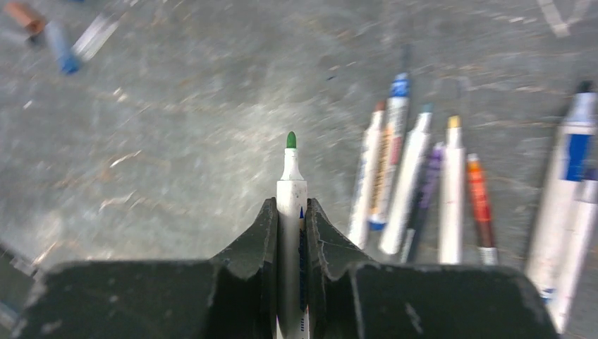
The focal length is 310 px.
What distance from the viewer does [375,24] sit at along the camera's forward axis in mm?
206

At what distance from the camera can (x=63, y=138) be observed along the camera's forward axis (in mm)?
287

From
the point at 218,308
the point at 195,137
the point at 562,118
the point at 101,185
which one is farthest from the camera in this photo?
the point at 101,185

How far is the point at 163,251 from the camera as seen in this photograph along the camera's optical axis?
0.902ft

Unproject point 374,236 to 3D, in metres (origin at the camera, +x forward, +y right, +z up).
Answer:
(0.223, 0.057, -0.049)

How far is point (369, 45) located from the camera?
8.22 inches

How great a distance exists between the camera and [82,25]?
0.865 ft

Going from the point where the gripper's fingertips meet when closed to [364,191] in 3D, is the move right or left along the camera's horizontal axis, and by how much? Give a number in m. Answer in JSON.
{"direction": "right", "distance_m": 0.049}

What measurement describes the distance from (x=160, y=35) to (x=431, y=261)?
0.895 feet

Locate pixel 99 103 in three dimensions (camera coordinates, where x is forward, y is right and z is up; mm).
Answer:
(271, -177, 60)

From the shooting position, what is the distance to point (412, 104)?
20.7cm

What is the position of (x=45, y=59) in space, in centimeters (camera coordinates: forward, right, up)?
(27.9, -23.3, 10.2)

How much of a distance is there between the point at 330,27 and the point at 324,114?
2.38 inches

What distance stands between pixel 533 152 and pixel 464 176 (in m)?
0.043

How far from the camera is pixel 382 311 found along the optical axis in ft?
0.103

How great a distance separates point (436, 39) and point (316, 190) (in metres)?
0.131

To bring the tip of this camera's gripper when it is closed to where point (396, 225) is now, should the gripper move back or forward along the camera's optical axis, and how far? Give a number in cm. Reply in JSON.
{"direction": "forward", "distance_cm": 6.5}

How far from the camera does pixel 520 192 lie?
0.650 feet

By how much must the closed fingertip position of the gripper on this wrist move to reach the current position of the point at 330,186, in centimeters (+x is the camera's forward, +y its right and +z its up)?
(7.9, 2.6, 0.5)

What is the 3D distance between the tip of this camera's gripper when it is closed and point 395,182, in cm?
9.5

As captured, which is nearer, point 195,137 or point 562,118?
point 562,118

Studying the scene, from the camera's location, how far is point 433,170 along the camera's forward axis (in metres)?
0.208

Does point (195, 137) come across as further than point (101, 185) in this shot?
No

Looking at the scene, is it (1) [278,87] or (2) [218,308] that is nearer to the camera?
(2) [218,308]

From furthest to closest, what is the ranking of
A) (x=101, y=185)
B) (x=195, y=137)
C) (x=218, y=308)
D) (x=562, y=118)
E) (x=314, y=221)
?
1. (x=101, y=185)
2. (x=195, y=137)
3. (x=562, y=118)
4. (x=314, y=221)
5. (x=218, y=308)

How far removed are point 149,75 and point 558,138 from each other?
0.300m

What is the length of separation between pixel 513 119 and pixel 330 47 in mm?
129
